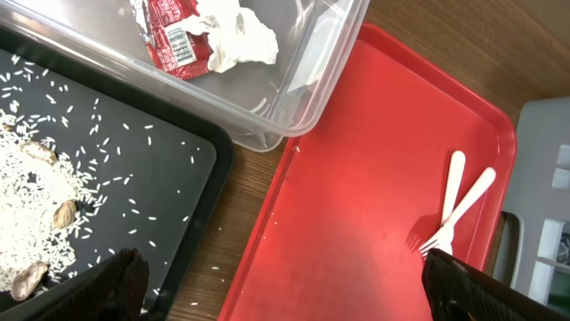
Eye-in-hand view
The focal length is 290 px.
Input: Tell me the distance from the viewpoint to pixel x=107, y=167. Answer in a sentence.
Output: From the viewpoint of this photo, pixel x=107, y=167 is 23.7 cm away.
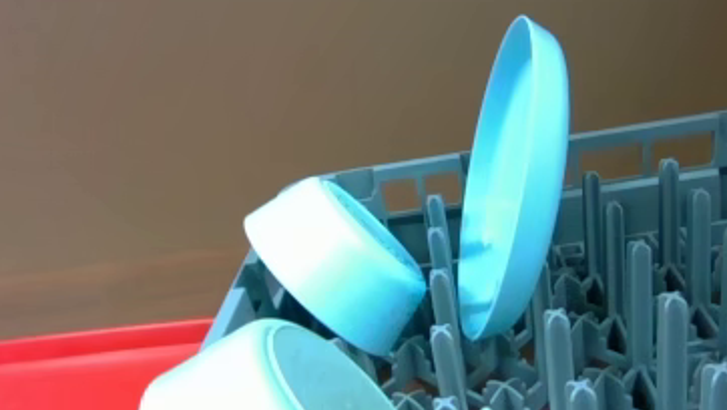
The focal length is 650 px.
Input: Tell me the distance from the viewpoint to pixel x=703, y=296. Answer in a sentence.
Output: From the viewpoint of this photo, pixel x=703, y=296 is 39.1 cm away.
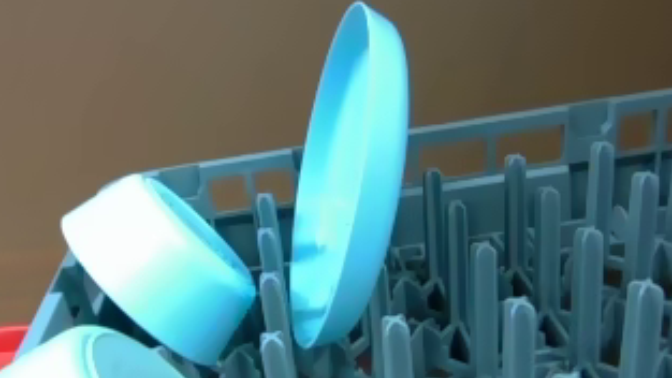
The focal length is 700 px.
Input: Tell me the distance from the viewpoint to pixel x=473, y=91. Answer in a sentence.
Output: From the viewpoint of this photo, pixel x=473, y=91 is 61.3 cm away.
